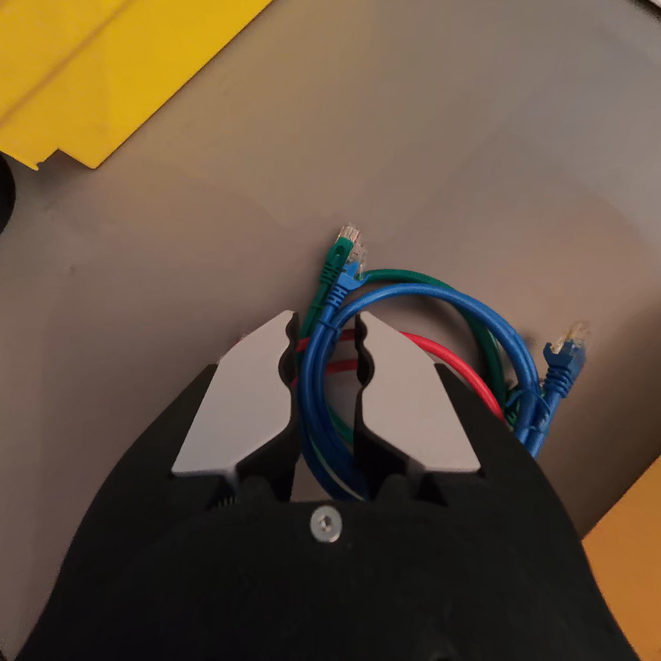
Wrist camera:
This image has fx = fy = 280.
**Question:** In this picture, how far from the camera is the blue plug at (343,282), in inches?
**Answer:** 5.5 inches

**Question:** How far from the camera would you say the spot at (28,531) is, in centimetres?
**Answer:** 16.8 centimetres

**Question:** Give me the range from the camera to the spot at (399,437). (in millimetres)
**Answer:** 70 millimetres

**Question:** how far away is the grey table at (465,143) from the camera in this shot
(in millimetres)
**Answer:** 174 millimetres

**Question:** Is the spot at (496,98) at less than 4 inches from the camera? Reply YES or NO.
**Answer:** NO

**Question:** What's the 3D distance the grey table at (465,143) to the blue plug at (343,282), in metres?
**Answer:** 0.127 metres

